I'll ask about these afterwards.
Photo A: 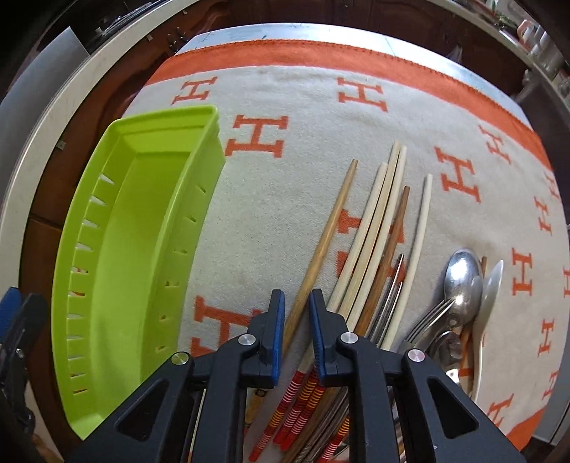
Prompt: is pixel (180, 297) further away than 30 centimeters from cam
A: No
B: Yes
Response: A: No

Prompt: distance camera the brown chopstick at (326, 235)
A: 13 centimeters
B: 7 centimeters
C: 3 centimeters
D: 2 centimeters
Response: A: 13 centimeters

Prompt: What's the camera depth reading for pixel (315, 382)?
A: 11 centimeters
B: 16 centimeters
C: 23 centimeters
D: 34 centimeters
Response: A: 11 centimeters

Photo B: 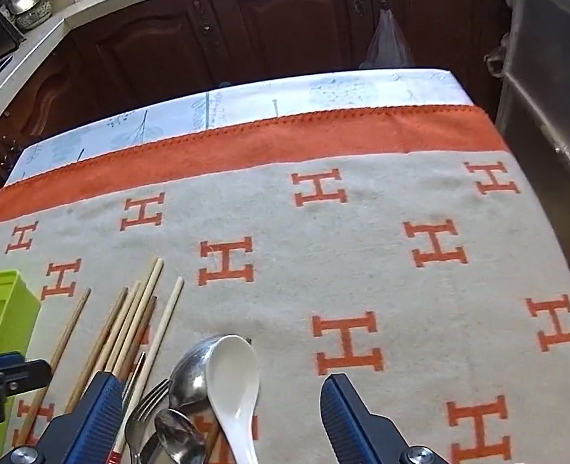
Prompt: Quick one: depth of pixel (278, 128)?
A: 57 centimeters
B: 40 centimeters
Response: B: 40 centimeters

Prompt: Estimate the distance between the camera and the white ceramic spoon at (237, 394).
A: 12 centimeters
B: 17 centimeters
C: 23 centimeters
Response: C: 23 centimeters

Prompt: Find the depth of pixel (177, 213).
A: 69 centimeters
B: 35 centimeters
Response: B: 35 centimeters

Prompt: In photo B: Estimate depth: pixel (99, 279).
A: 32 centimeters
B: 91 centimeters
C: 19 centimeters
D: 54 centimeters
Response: A: 32 centimeters

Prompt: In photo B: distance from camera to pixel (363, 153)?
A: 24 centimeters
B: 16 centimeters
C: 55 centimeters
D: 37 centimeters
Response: D: 37 centimeters

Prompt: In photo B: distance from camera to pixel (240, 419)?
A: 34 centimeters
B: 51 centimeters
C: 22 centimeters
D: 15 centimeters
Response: C: 22 centimeters

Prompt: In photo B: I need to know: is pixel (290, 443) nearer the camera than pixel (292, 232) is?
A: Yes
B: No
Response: A: Yes

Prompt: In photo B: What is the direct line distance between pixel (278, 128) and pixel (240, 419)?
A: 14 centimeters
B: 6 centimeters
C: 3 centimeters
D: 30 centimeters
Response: D: 30 centimeters

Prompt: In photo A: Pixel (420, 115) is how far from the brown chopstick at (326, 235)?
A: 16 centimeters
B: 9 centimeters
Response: A: 16 centimeters

